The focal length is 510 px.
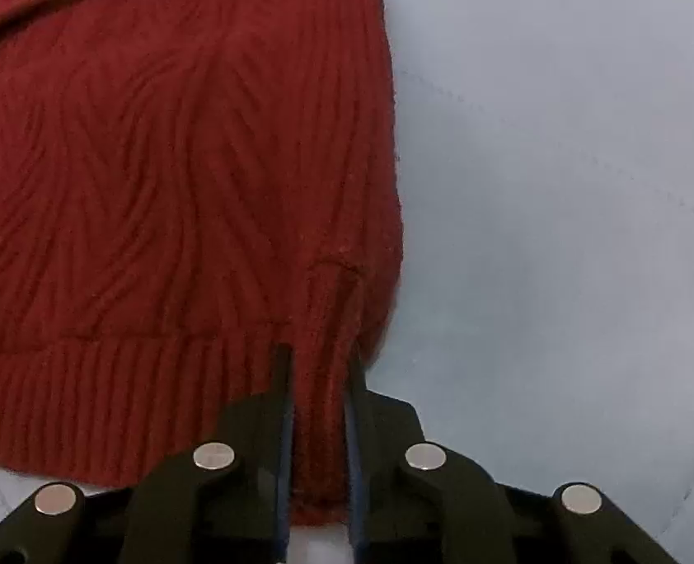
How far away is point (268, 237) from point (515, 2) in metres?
0.182

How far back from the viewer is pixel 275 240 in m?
0.161

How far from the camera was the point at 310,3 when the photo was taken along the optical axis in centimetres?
23.4

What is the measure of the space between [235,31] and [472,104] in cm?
12.6

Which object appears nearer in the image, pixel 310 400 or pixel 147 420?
pixel 310 400

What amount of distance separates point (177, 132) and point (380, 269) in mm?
110

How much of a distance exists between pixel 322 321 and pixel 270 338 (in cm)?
2.5

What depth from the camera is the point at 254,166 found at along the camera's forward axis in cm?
17.7

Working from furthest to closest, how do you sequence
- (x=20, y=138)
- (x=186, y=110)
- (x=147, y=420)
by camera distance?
(x=20, y=138) → (x=186, y=110) → (x=147, y=420)

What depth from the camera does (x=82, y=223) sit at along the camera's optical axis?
184 millimetres

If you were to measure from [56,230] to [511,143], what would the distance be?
0.187 m

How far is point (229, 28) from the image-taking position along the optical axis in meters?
0.235

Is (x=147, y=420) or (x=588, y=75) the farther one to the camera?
(x=588, y=75)

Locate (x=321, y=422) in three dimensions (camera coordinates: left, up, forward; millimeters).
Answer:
(5, -32, 111)

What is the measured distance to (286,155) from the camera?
176mm

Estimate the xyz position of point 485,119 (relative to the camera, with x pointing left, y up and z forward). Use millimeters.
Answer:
(-56, 63, 190)

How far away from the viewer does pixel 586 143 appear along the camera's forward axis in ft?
0.575

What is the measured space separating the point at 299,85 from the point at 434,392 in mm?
131

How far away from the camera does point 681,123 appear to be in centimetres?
17.1

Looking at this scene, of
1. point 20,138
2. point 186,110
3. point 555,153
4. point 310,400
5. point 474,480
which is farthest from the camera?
point 20,138

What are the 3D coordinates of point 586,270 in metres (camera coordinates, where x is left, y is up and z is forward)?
(-0.078, 0.002, 0.153)

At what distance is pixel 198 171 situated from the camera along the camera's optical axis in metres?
0.184

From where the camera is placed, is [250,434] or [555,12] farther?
[555,12]
